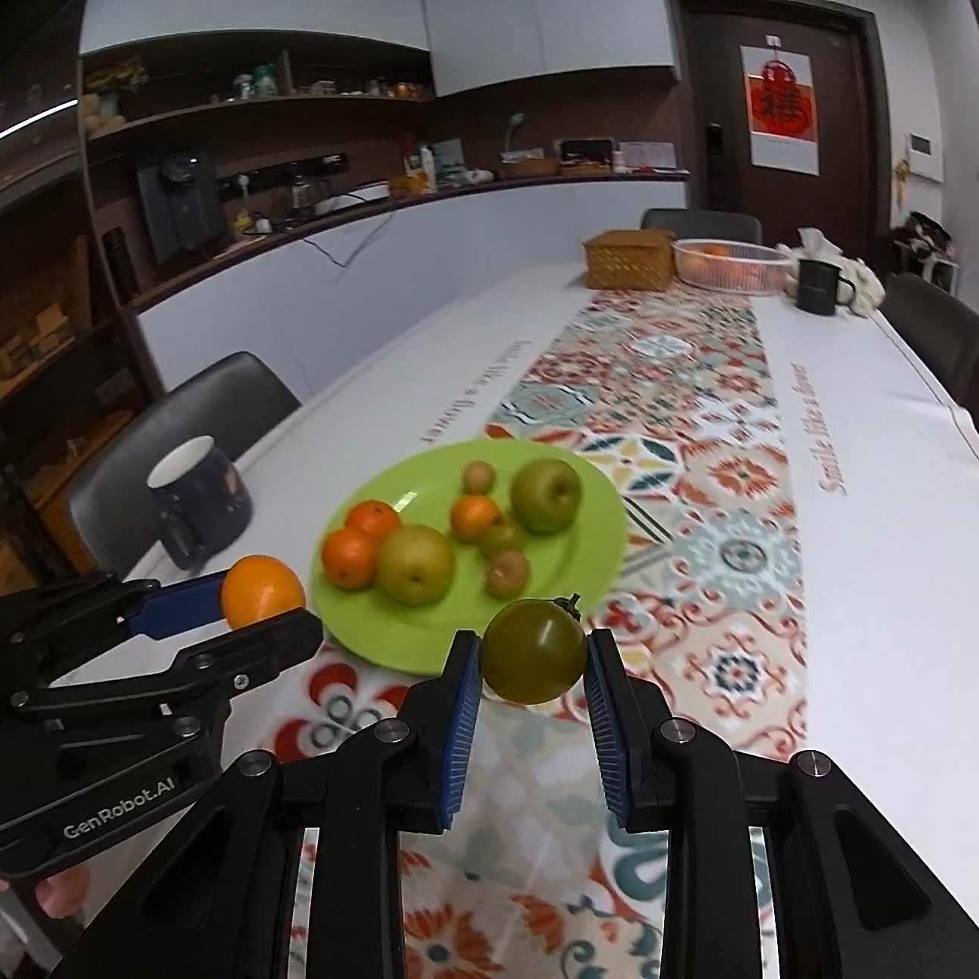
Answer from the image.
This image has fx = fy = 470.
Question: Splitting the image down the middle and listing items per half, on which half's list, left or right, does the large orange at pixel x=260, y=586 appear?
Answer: left

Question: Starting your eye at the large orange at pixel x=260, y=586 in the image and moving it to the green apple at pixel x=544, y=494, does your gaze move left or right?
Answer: right

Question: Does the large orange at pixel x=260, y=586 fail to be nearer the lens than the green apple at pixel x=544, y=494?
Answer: no

